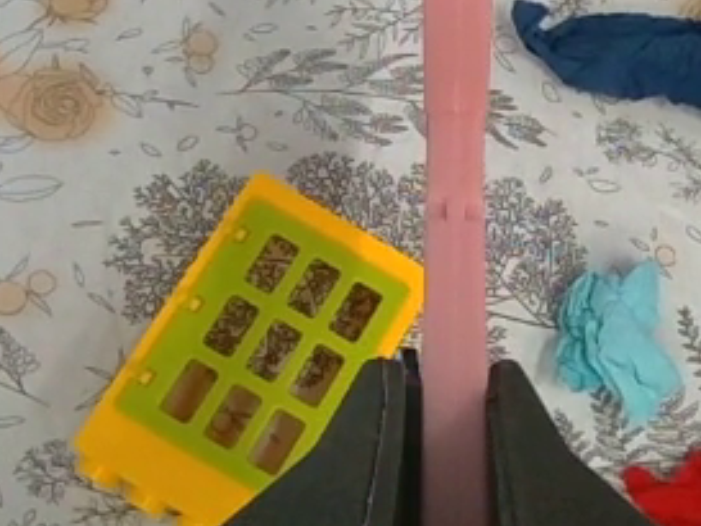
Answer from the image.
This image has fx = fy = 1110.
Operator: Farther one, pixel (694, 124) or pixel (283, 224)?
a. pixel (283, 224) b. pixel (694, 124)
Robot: b
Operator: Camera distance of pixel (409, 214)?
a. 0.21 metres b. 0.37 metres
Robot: b
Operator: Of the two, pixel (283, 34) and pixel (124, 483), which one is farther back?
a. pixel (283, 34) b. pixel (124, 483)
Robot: a
